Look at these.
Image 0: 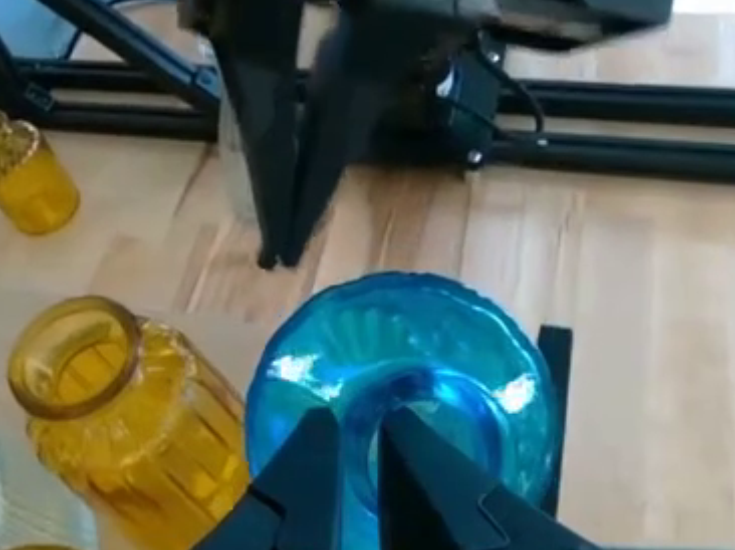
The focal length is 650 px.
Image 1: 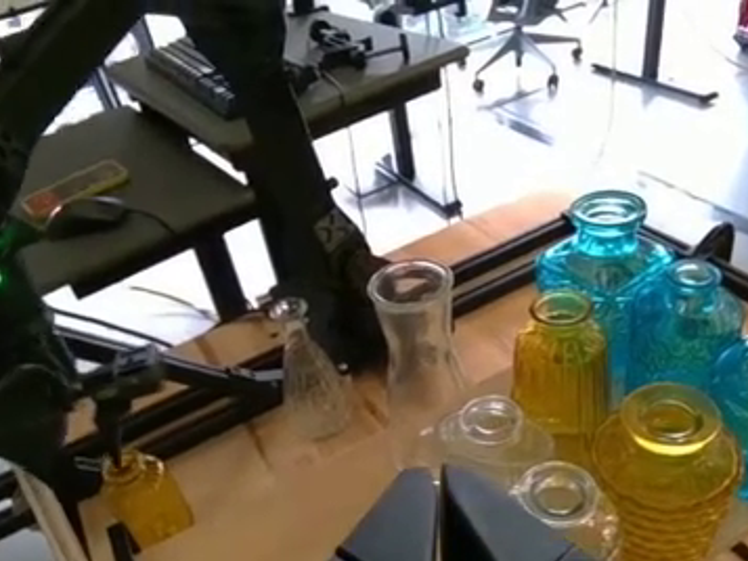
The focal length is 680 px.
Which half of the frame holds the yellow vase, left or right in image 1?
right
